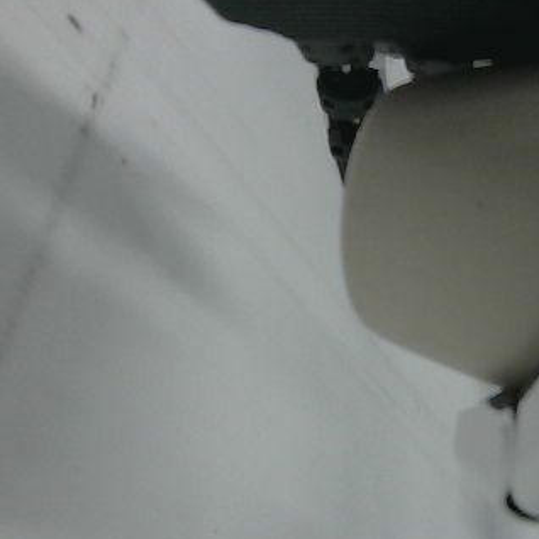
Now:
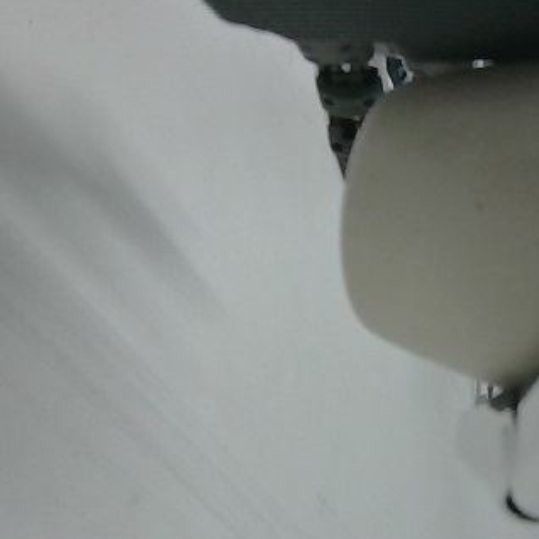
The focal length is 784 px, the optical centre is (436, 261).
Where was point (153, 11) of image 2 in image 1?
out of view
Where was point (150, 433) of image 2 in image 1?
out of view
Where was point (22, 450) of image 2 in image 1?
out of view
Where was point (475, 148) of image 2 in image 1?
moved
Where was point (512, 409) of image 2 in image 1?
on the gripper
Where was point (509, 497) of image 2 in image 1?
on the gripper
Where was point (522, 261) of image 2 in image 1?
moved
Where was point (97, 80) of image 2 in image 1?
out of view
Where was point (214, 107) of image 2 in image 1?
out of view
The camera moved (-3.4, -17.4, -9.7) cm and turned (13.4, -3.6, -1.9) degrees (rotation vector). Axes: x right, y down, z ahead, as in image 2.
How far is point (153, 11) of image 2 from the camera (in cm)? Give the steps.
In image 1: out of view, so can't triangulate
Depth ≈ 36.3 cm
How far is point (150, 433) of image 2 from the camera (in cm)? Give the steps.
In image 1: out of view, so can't triangulate
Depth ≈ 32.1 cm
